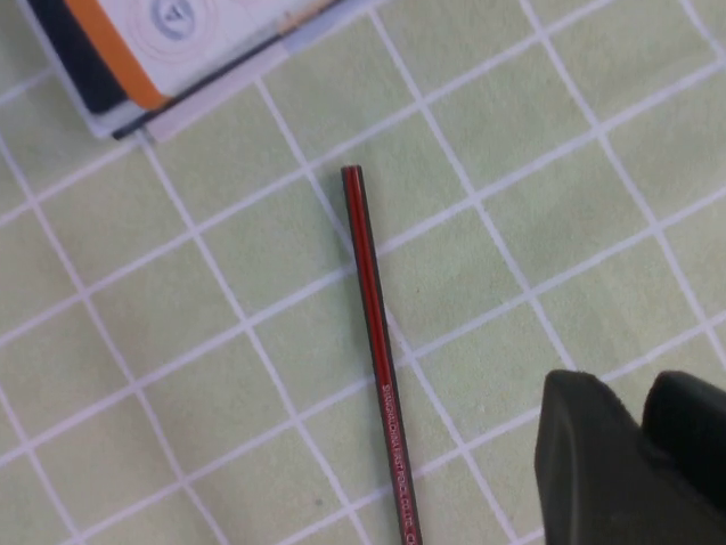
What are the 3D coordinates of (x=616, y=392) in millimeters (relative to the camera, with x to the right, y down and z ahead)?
(88, 42, 243)

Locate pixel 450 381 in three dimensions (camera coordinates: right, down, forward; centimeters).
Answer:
(3.1, 3.9, 24.7)

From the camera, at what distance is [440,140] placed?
0.810 feet

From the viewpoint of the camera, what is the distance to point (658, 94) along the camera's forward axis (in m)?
0.24

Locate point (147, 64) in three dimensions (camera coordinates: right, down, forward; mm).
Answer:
(-61, -59, 197)

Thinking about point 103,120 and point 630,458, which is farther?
point 103,120

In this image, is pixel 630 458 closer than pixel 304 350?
Yes

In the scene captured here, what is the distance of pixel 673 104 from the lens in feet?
0.79

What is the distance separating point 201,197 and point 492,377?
12.4cm

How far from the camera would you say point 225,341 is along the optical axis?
0.832ft

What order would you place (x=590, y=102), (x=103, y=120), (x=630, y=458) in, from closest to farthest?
(x=630, y=458) → (x=103, y=120) → (x=590, y=102)

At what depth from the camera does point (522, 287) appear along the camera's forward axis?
244mm

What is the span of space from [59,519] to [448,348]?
16.0 cm

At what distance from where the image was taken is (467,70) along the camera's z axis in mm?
246

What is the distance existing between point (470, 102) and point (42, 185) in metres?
0.16

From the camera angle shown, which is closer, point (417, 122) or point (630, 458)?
point (630, 458)

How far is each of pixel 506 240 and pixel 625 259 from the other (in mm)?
41

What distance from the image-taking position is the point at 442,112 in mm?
247

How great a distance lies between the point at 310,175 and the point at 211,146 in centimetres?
3.8

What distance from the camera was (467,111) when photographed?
24.6 cm

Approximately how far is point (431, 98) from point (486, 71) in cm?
2.1

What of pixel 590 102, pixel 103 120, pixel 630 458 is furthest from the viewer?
pixel 590 102

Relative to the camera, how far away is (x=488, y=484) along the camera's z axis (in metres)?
0.25
